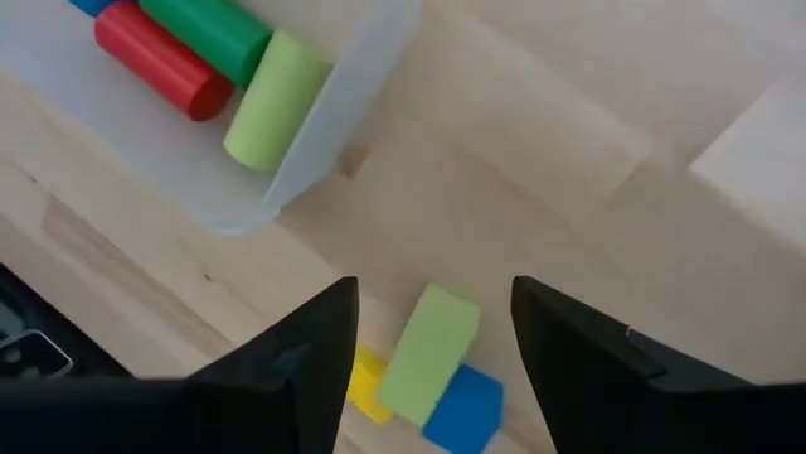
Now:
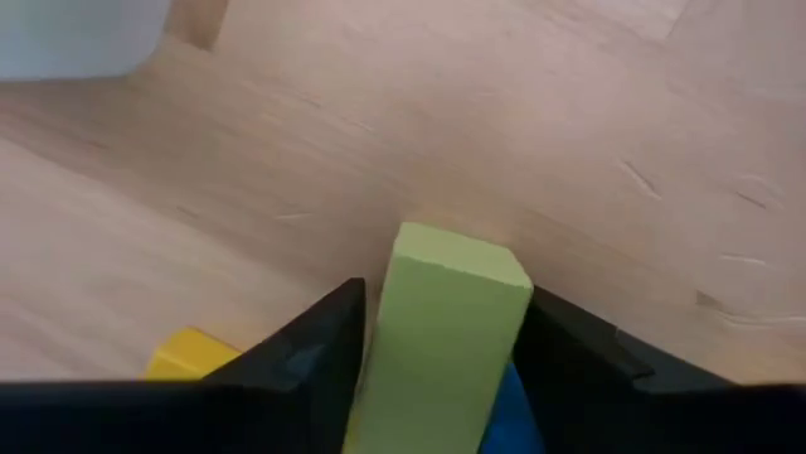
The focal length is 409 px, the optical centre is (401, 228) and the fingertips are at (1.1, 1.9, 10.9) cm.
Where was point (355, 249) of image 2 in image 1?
[403, 292]
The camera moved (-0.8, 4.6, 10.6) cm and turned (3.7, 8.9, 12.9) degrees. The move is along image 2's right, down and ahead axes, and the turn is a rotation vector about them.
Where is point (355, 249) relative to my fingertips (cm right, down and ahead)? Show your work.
Same point in image 1: (403, 292)
Lens distortion: small
With the camera's turn undone = (403, 292) rotated by (-3.7, -8.9, -12.9) degrees = (357, 325)
Parallax in y = 325 - 249 = 76 px
Pixels from centre = 325 - 228 = 97 px
Depth = (focal length × move down - pixels from centre × move ahead) / parallax = (409 × 4.6 - 97 × 10.6) / 76 = (1881.4 - 1028.2) / 76 = 853.2 / 76 = 11.2 cm
Right of the camera = (x - centre x) × depth / focal length = (355 - 401) × 11.2 / 409 = -1.3 cm
Down from the camera = (y - centre y) × depth / focal length = (249 - 228) × 11.2 / 409 = 0.6 cm
Offset = (right, down, depth) - fingertips = (-1.3, 0.6, 11.2) - (1.1, 1.9, 10.9) = (-2.4, -1.3, 0.3) cm
Between the fingers? maybe
